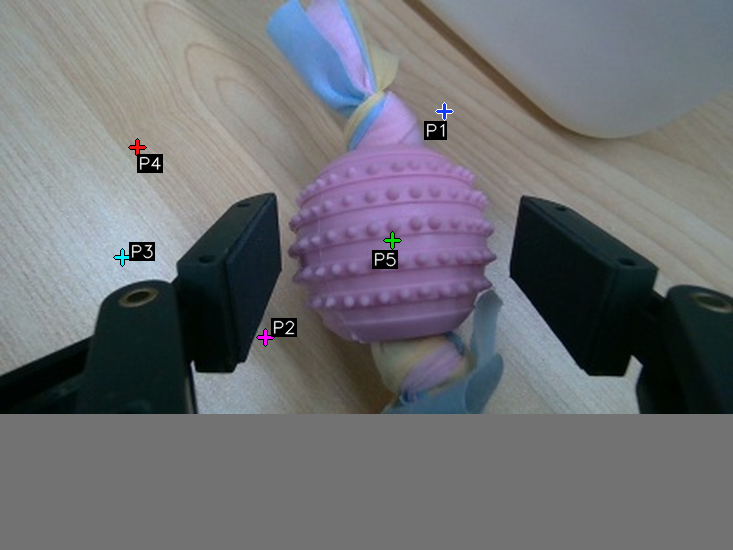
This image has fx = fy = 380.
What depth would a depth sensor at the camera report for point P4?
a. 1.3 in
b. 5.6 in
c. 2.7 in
b
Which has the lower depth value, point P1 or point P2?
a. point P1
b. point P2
b
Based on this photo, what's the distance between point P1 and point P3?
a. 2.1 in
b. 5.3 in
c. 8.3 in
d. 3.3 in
b
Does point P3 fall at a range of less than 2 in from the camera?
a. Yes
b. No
b
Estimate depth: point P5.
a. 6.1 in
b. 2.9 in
b
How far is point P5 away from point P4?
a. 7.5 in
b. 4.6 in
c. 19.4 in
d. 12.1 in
b
